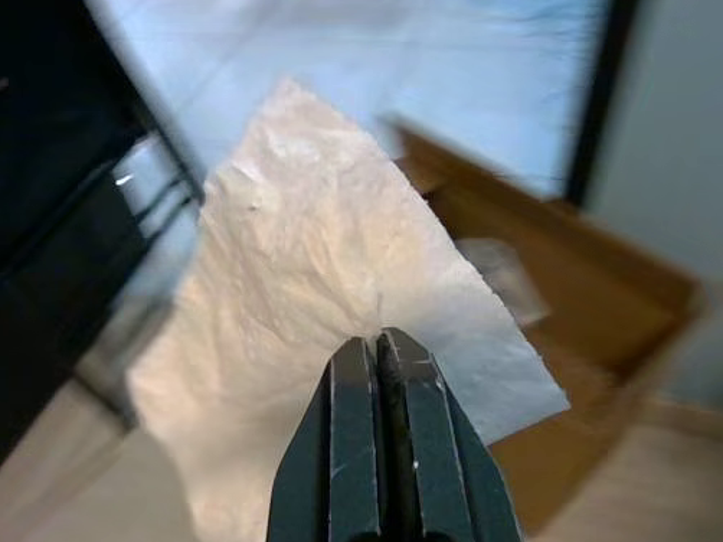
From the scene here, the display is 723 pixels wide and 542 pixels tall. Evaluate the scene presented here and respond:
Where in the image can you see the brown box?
(563, 312)

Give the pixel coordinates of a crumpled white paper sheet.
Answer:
(303,267)

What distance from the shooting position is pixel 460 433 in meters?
0.077

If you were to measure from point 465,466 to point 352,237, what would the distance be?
0.057 m

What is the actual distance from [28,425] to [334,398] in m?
0.985

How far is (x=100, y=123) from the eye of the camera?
82.0 centimetres

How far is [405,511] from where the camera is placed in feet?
0.222

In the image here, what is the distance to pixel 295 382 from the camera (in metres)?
0.122

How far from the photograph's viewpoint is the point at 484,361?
0.110m

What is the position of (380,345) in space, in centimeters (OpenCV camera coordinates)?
(0.3, 1.2, 9.4)

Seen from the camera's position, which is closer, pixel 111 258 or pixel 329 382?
pixel 329 382

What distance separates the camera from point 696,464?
85.0 cm

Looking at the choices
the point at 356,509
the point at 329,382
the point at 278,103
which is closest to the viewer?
the point at 356,509

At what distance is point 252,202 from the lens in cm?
13.6

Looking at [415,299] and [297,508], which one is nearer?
[297,508]

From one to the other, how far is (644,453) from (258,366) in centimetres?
87.4

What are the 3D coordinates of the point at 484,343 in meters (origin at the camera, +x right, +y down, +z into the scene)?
(0.023, 0.014, 0.110)

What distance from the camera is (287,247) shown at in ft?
0.411

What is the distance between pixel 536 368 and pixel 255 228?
0.068 m
